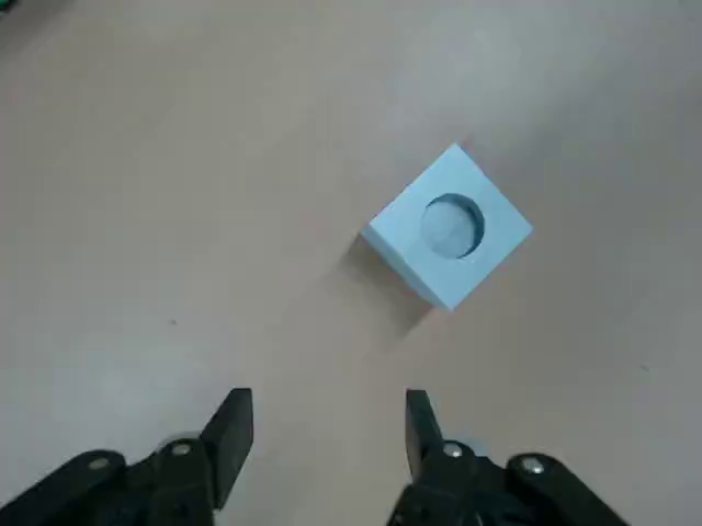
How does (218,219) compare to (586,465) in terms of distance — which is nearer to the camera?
(218,219)

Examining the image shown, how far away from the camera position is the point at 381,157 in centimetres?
39.5

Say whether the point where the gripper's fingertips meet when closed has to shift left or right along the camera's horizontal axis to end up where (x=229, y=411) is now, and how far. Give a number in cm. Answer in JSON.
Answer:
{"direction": "left", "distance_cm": 2.9}

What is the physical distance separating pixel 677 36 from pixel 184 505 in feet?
1.784

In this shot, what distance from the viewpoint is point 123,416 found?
389 millimetres

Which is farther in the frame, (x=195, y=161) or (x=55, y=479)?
(x=195, y=161)

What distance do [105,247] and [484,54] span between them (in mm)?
392

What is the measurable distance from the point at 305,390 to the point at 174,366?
122 mm

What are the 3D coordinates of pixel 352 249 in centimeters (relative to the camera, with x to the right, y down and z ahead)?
(0.0, -1.8, 39.6)

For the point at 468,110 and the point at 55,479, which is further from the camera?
the point at 468,110

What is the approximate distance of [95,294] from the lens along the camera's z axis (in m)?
0.384

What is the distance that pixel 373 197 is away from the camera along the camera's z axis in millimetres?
396

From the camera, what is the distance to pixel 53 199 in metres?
0.379

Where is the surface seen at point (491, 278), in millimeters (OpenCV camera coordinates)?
(132, 9, 404)

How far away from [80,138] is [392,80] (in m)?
0.287

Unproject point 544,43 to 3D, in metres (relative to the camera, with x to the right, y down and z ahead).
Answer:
(0.182, -0.214, 0.399)

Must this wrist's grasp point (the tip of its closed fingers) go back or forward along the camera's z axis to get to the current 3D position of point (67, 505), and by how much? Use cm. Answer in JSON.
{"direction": "back", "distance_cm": 7.0}

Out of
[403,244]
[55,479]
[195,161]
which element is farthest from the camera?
[195,161]

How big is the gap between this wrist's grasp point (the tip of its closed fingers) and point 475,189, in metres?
0.223

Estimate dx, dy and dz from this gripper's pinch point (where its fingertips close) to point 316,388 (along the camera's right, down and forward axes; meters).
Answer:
(-0.026, 0.061, 0.242)

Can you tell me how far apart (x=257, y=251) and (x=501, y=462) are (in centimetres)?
31.0

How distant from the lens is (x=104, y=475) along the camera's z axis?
9.5 cm

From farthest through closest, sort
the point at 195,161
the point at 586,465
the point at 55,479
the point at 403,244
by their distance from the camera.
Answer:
the point at 586,465 → the point at 195,161 → the point at 403,244 → the point at 55,479

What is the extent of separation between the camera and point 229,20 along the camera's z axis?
38.2cm

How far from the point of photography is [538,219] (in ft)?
1.328

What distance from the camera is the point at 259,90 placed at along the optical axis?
15.21 inches

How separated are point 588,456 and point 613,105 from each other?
0.342m
